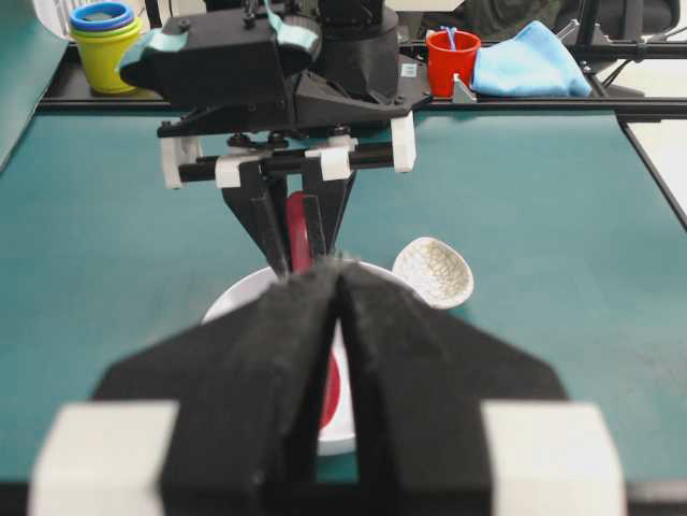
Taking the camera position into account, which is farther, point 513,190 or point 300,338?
point 513,190

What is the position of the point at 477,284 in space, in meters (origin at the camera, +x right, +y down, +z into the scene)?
(0.118, 0.025, 0.555)

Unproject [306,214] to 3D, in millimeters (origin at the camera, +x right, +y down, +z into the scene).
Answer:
(-13, -20, 356)

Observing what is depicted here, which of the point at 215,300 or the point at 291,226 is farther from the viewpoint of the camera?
the point at 215,300

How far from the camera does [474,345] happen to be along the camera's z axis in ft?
0.24

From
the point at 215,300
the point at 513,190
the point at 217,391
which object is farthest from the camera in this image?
the point at 513,190

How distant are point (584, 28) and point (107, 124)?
0.64 metres

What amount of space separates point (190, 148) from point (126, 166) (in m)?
0.36

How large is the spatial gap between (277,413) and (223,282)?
1.641ft

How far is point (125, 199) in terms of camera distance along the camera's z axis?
65.1 cm

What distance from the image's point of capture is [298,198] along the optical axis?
359 millimetres

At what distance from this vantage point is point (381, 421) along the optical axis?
0.06m

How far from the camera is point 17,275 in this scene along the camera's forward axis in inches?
22.17

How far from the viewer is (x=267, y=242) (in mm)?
370

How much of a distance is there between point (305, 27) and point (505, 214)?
1.270 feet

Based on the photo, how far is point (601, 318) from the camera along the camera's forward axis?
1.719 feet

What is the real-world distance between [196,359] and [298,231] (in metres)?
0.30

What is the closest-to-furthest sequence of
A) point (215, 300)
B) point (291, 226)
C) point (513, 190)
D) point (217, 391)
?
point (217, 391), point (291, 226), point (215, 300), point (513, 190)

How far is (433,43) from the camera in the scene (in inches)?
32.72

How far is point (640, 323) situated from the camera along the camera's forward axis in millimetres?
519

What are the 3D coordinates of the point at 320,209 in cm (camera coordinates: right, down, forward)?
(-0.6, -2.3, 35.6)

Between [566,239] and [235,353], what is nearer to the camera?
[235,353]
